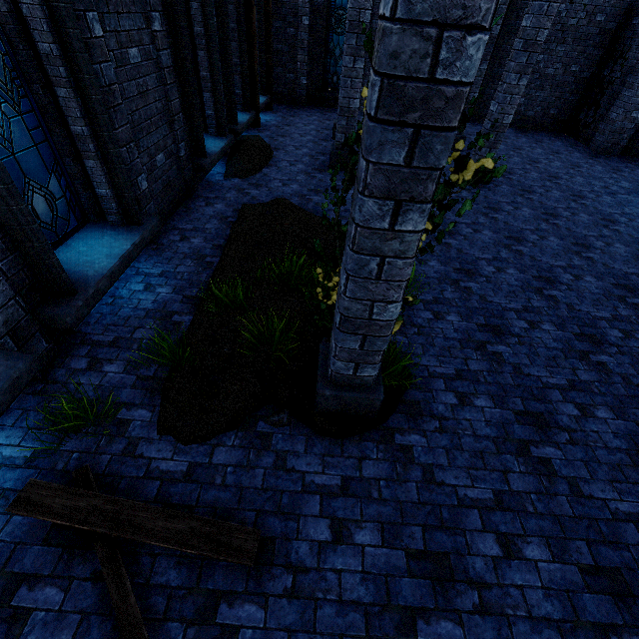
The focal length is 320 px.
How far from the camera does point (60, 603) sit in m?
2.36

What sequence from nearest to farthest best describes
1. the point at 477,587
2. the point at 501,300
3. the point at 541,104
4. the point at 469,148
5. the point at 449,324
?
the point at 469,148 < the point at 477,587 < the point at 449,324 < the point at 501,300 < the point at 541,104

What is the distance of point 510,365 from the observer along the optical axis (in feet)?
14.3

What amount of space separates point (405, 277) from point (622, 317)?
535cm

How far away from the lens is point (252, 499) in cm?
295

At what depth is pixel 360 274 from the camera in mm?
2328

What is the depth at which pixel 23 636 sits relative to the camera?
87.5 inches

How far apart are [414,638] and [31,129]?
6335mm

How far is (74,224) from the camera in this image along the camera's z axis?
4.56m

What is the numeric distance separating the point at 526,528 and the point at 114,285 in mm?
5976

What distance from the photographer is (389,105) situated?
1619 mm

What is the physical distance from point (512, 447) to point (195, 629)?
3.36 metres

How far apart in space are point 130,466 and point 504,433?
156 inches

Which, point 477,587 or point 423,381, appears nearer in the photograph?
point 477,587

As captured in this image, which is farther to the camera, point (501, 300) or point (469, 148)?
point (501, 300)

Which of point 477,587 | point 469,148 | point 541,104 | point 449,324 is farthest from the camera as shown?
point 541,104

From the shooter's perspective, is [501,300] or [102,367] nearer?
[102,367]

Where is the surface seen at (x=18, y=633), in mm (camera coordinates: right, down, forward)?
(-2102, 2192, 2230)

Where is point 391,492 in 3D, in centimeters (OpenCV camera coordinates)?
(70, 167, 308)

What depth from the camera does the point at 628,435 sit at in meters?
3.73

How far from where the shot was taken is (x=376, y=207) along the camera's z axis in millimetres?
1987

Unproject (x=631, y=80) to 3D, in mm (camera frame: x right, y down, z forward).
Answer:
(11314, -8671, 11586)

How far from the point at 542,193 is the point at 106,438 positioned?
11.5m
